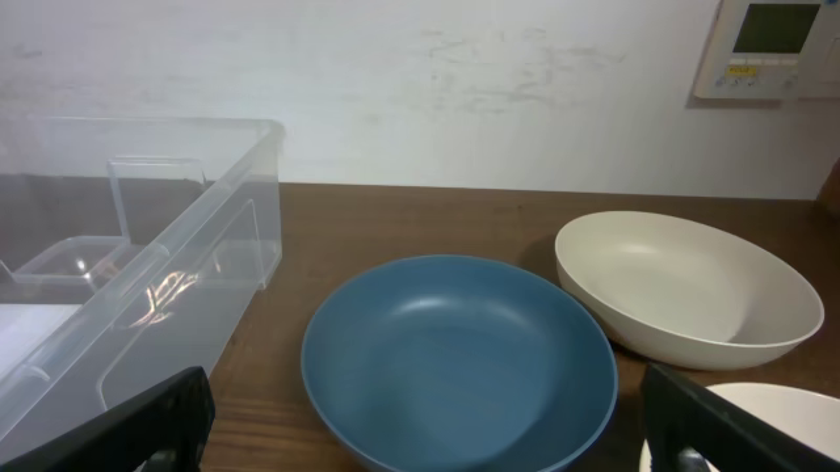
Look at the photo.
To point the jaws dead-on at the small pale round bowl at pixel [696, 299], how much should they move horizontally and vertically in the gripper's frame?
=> Right 26.4 centimetres, then down 15.2 centimetres
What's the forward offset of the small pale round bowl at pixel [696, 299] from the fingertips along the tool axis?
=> Roughly 27.0 centimetres
